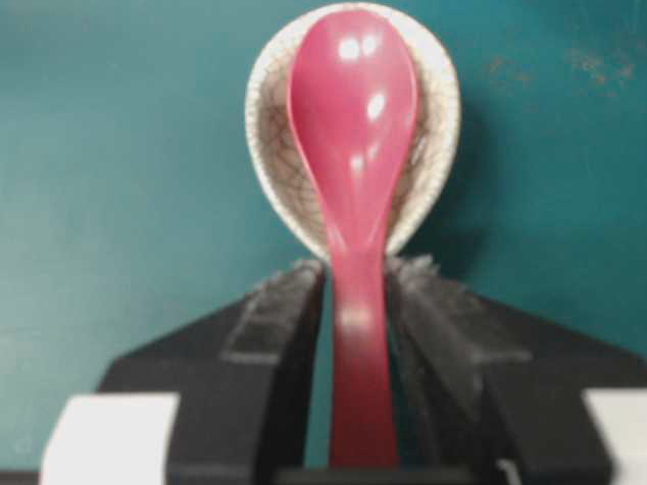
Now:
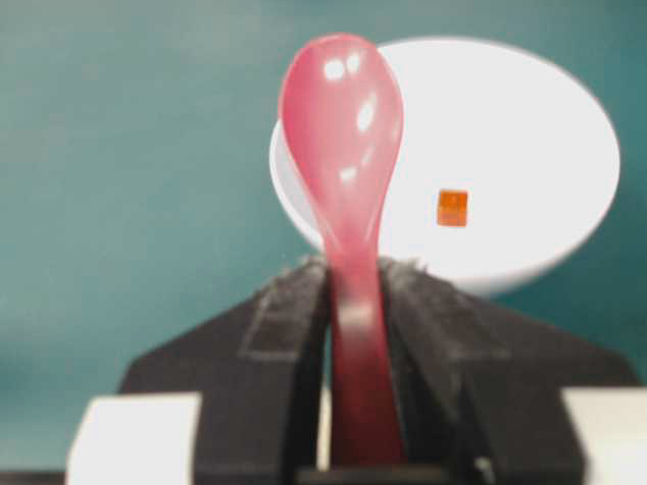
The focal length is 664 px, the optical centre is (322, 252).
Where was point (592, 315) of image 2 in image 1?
out of view
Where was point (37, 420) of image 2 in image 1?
[68, 92]
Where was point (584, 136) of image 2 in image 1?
out of view
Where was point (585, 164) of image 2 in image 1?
out of view
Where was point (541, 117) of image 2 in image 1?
out of view
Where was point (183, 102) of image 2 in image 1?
out of view
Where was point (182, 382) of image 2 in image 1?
on the gripper
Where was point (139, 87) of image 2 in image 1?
out of view
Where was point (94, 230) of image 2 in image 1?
out of view
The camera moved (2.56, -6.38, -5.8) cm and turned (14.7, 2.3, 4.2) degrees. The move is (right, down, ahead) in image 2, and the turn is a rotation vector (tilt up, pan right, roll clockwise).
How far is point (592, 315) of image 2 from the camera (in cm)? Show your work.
Same point in image 1: out of view, so can't triangulate
Depth ≈ 31.6 cm
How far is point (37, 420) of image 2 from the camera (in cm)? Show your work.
Same point in image 1: (68, 92)
Lens distortion: small
Corrected for the turn = (68, 92) rotated by (-14.7, -2.3, -4.2) degrees = (39, 284)
Shift in y = 284 - 420 = -136 px
Pixels from centre = 284 - 252 = 32 px
Depth = (focal length · move down - pixels from centre · move ahead) / shift = (664 · (-6.38) - 32 · (-5.8)) / (-136) = (-4236.32 - (-185.6)) / (-136) = -4050.72 / (-136) = 29.8 cm
